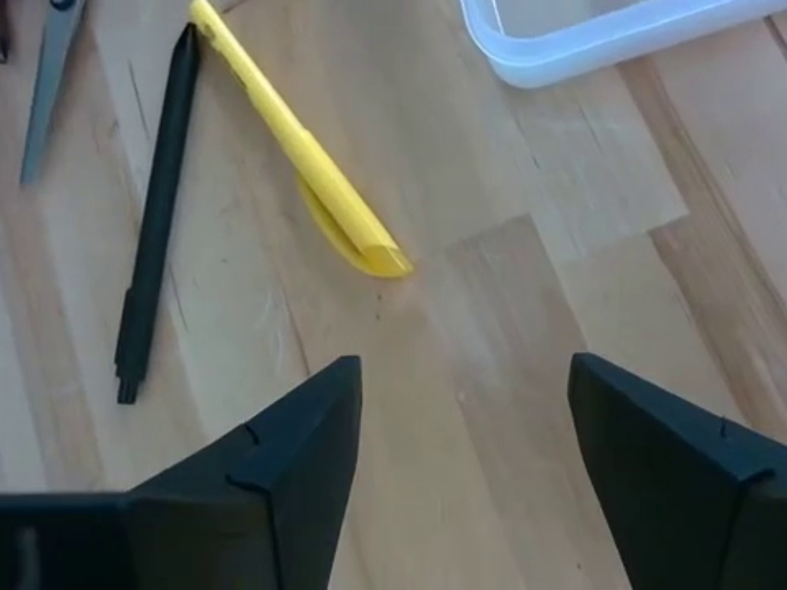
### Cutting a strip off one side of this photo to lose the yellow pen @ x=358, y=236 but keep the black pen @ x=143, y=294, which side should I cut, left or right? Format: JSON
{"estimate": "right"}

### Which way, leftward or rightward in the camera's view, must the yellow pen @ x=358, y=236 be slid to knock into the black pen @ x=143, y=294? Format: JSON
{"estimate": "leftward"}

